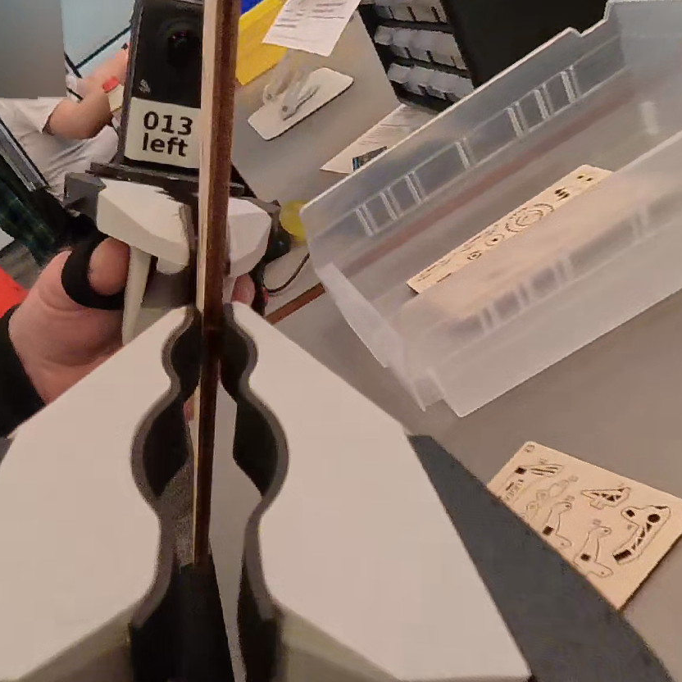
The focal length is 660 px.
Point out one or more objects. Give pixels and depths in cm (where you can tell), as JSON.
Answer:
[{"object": "small wooden sheet", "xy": [595, 520], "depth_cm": 34.6}, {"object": "clear tray", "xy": [619, 184]}]

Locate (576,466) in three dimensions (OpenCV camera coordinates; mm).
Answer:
(117, 68, 374)

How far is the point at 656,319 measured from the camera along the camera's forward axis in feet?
1.43

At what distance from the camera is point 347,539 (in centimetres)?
7.9

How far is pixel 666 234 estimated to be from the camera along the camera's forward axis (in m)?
0.42

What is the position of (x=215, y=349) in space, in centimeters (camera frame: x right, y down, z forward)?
(-2.7, 0.2, 13.3)

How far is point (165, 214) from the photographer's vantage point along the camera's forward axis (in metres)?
0.21

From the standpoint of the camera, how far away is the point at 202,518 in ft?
0.61

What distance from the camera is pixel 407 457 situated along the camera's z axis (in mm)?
94

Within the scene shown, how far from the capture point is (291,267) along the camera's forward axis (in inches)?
27.85

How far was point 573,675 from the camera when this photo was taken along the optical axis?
2.70 inches
